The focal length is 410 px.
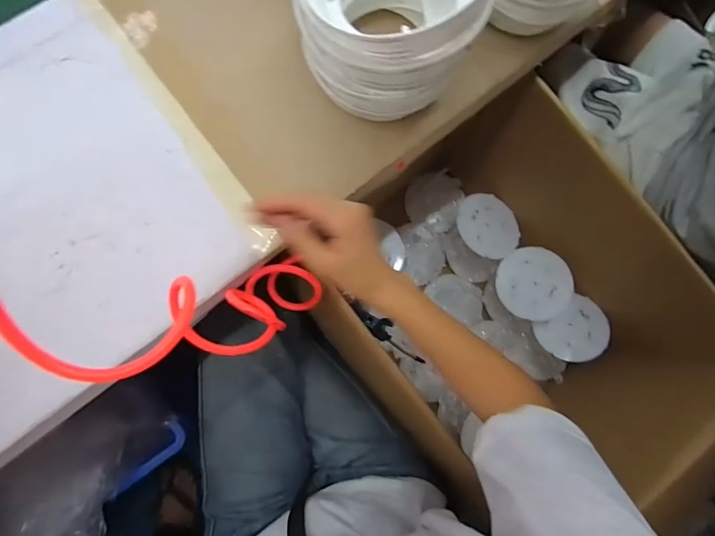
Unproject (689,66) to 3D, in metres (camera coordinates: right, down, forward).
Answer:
(0.566, -0.343, 0.677)

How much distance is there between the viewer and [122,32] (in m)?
0.421

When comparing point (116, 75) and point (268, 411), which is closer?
point (116, 75)

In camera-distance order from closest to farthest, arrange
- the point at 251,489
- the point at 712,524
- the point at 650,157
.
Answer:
the point at 251,489 < the point at 650,157 < the point at 712,524

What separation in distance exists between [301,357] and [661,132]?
0.660 m

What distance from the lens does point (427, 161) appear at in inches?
32.48

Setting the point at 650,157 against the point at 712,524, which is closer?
the point at 650,157

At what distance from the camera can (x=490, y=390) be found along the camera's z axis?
38.5cm

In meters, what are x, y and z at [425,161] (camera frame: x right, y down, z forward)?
(0.139, -0.218, 0.826)

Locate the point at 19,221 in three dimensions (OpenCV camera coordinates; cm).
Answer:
(-32.0, -4.4, 39.4)

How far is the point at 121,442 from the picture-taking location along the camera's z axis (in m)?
0.687

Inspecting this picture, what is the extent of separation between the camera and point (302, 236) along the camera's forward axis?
343mm

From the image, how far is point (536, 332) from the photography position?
2.514ft

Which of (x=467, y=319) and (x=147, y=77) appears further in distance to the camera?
(x=467, y=319)

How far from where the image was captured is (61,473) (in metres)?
0.637

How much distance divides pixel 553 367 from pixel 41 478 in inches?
34.62

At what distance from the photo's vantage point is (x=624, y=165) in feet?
2.128

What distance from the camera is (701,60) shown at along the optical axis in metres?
0.678

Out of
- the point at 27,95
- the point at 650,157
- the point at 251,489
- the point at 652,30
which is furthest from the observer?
the point at 652,30

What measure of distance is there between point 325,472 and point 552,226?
573 millimetres

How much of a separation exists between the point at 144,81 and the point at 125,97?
0.99 inches

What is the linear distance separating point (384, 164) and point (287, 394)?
0.348m

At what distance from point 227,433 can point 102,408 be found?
0.239 metres
